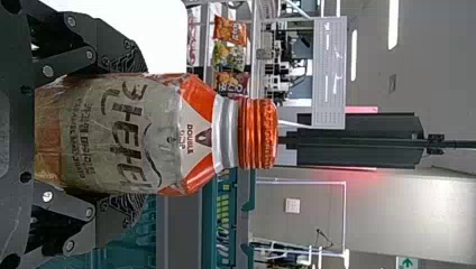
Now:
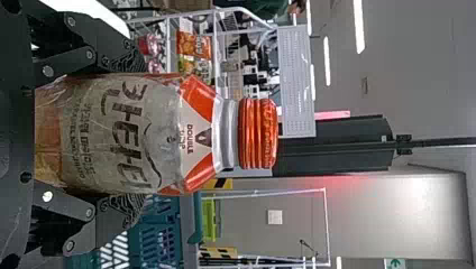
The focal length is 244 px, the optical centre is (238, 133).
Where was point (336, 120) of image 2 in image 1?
[365, 115]
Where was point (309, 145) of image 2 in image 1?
[336, 137]
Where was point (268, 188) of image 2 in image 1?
[290, 177]
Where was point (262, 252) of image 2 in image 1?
[277, 237]
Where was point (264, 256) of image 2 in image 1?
[279, 241]
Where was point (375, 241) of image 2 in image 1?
[391, 238]
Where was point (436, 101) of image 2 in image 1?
[471, 103]
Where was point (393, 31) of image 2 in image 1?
[431, 28]
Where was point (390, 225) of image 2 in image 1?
[408, 224]
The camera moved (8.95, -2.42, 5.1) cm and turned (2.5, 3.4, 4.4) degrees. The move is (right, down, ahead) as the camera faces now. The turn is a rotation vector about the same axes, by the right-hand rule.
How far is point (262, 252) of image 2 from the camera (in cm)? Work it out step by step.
Match in image 1: (277, 237)
Lens distortion: small
With the camera's turn undone = (277, 237) rotated by (-2.5, -3.4, -4.4) degrees = (271, 246)
Parallax in x = 271 - 262 = 9 px, too small to triangulate
Depth ≈ 217.9 cm
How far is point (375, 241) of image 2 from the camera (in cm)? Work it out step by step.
Match in image 1: (391, 238)
Lens distortion: small
With the camera's turn undone = (391, 238) rotated by (-2.5, -3.4, -4.4) degrees = (382, 235)
Parallax in x = 382 - 375 = 7 px, too small to triangulate
Depth ≈ 203.1 cm
